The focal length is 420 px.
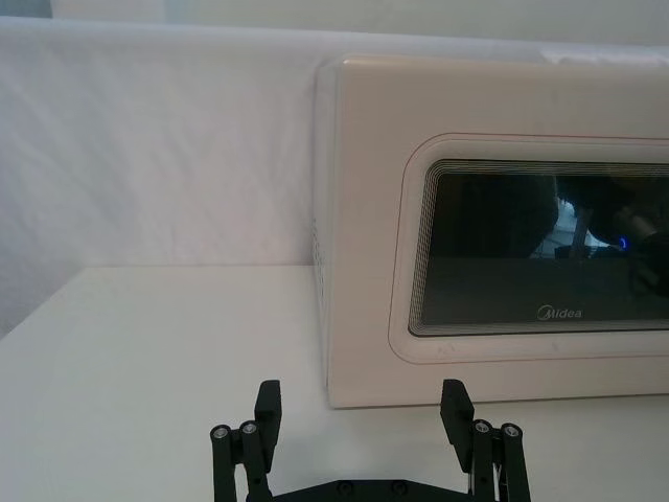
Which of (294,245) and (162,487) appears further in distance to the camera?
(294,245)

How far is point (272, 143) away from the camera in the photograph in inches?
20.24

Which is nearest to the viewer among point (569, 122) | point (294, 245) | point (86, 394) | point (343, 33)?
point (569, 122)

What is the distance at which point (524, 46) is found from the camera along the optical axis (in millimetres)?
507

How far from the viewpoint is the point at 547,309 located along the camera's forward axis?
29.7cm

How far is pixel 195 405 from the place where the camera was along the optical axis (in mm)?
326

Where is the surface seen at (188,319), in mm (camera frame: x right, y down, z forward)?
(-160, 73, 441)

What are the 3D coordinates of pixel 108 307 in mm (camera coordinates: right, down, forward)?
(-256, 63, 458)

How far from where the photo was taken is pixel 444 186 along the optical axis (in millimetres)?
249

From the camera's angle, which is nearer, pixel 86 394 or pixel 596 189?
pixel 596 189

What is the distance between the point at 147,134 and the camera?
1.621ft

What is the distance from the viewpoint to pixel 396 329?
0.282 m

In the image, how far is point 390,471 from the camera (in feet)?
0.887

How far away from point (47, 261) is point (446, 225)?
0.537 m

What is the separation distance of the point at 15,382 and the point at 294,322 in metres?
0.246

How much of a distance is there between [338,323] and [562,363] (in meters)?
0.176

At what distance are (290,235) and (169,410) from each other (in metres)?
0.294

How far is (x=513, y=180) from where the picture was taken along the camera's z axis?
253 millimetres

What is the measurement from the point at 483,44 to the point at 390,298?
391 millimetres

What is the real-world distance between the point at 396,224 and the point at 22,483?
0.284 m

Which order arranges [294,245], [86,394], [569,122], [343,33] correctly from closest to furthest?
1. [569,122]
2. [86,394]
3. [343,33]
4. [294,245]

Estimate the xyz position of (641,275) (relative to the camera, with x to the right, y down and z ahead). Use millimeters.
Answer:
(217, 17, 295)

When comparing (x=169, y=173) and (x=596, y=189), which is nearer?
(x=596, y=189)
